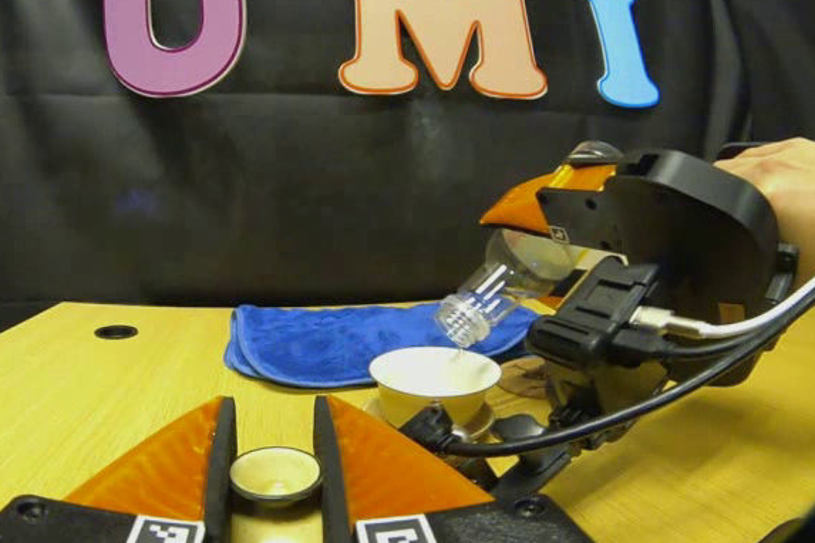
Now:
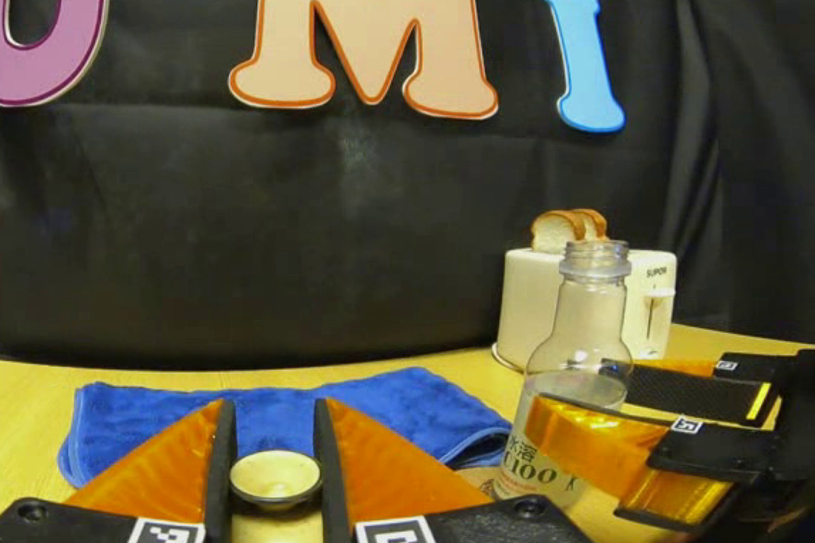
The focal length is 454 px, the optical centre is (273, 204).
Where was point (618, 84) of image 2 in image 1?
[652, 65]
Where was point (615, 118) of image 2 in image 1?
[650, 95]
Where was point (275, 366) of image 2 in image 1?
[376, 301]
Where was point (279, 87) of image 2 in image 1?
[376, 78]
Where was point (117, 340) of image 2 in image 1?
[250, 282]
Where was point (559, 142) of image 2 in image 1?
[601, 117]
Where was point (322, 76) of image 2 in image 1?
[408, 69]
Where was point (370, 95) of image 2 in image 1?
[445, 83]
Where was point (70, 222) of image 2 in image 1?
[215, 187]
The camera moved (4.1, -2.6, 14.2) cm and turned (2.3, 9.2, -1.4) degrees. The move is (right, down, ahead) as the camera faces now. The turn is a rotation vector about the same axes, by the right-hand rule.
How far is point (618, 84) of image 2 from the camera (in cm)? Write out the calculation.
In image 1: (652, 65)
Lens distortion: too large to triangulate
Estimated depth ~ 54.8 cm
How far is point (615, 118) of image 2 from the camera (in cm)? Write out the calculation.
In image 1: (650, 95)
Lens distortion: too large to triangulate
Estimated depth ~ 54.5 cm
